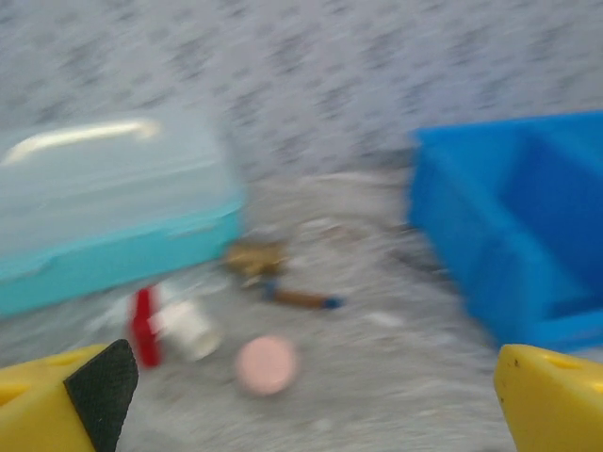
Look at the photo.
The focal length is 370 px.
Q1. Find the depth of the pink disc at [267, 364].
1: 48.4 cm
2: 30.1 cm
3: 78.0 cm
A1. 2

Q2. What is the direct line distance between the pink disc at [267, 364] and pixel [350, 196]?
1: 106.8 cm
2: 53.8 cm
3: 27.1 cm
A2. 3

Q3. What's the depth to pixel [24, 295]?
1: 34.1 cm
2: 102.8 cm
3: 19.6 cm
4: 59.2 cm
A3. 1

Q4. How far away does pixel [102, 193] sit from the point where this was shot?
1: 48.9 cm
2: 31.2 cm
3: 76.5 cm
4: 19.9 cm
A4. 2

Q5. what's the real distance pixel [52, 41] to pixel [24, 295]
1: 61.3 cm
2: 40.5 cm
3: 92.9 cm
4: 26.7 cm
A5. 4

